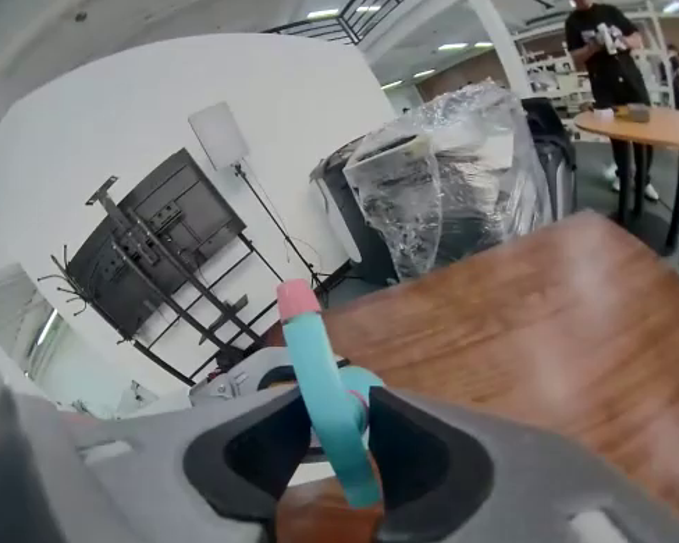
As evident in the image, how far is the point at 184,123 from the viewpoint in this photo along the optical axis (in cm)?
105.1

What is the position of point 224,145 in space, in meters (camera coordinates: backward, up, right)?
(-1.073, 0.757, -0.684)

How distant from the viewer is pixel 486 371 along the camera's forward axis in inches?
10.02

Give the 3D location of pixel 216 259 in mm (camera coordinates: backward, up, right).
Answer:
(-1311, 84, -831)

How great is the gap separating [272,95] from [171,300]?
162.5 centimetres

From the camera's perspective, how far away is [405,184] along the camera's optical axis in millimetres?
535

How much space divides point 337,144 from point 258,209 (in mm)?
908

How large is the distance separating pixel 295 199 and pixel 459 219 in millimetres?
1276

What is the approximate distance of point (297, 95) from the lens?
56.44 inches

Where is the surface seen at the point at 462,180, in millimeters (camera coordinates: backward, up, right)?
(-476, 237, 315)

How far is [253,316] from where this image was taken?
5.055 ft

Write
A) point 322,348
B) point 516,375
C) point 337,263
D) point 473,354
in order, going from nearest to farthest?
point 322,348 < point 516,375 < point 473,354 < point 337,263

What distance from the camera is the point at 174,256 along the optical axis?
1047 mm

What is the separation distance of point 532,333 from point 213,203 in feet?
4.936

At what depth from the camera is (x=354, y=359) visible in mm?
405

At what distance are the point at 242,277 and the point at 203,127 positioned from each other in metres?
0.999

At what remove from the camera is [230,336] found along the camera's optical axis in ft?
4.826

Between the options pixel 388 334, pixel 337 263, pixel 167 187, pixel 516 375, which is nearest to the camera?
pixel 516 375

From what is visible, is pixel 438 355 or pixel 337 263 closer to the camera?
pixel 438 355

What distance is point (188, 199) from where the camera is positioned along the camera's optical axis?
1.082 metres

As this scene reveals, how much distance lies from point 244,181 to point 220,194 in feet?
0.646

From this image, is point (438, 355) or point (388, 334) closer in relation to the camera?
point (438, 355)

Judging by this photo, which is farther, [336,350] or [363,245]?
[363,245]
